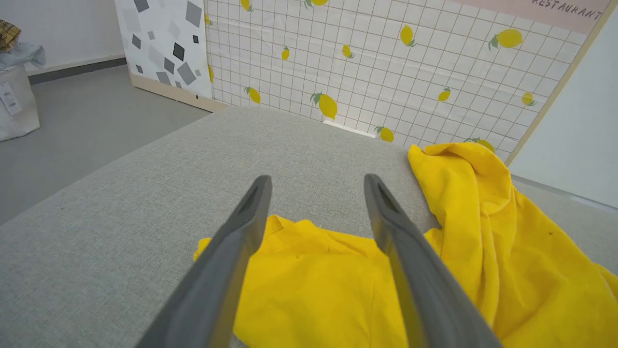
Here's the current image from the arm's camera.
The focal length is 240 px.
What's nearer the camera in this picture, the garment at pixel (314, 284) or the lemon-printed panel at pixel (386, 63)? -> the garment
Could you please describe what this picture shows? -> A gripper's two dark fingers reach over a grey surface with bright yellow cloth on it, in front of a white grid-patterned panel printed with lemons.
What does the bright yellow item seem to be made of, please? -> It seems to be made of soft fabric.
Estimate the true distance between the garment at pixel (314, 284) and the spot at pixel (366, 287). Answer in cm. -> 3.6 cm
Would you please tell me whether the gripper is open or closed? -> It is open.
